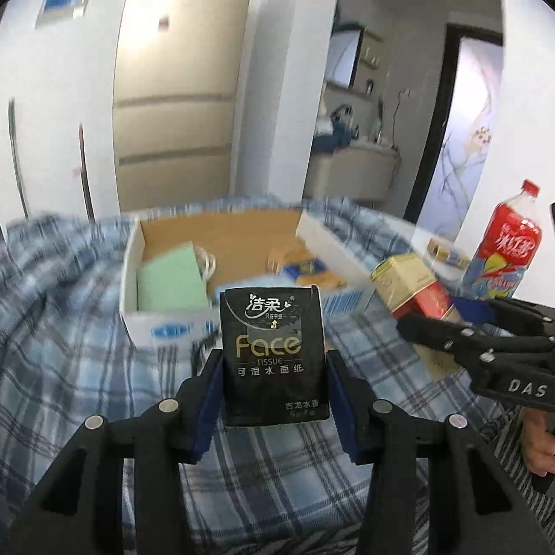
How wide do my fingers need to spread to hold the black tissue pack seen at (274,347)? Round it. ~5 centimeters
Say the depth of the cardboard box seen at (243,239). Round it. ~37 centimeters
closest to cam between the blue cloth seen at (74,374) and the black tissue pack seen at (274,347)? The black tissue pack
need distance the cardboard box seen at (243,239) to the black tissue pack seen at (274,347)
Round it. ~27 centimeters
